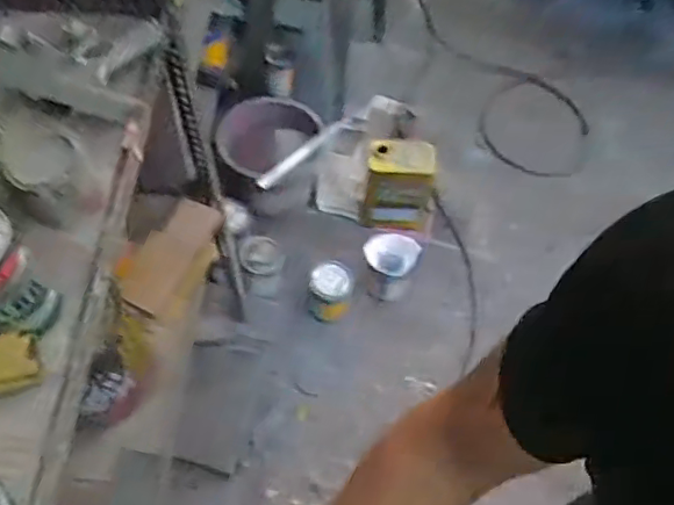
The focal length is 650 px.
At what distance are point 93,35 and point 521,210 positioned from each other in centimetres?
122.6

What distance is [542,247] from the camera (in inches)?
67.91

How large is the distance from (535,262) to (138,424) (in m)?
1.04

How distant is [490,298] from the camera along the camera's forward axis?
5.270ft

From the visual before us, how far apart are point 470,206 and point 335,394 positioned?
1.938ft

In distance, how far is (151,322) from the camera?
1.04 metres

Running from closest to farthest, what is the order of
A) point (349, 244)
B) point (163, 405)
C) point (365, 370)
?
point (163, 405)
point (365, 370)
point (349, 244)

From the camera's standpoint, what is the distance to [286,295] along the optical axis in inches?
61.47

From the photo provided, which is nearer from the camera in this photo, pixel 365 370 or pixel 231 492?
pixel 231 492

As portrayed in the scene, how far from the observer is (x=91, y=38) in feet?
2.59

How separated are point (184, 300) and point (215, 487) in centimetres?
42.8

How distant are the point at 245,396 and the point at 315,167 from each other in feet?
2.09

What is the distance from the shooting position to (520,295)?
1.64m

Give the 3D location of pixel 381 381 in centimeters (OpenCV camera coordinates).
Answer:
(10.2, 29.5, 149.4)

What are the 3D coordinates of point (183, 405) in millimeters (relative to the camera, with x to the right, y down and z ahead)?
(-315, 314, 1340)

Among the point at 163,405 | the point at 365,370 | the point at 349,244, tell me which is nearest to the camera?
the point at 163,405

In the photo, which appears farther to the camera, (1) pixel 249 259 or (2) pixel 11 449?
(1) pixel 249 259

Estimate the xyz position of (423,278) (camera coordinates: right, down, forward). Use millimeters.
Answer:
(204, 60, 1541)

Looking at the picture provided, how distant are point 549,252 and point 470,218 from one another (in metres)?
0.25

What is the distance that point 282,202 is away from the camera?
1668mm

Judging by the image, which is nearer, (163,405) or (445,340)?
(163,405)

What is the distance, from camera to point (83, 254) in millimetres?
661

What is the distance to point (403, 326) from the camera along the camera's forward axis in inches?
59.74
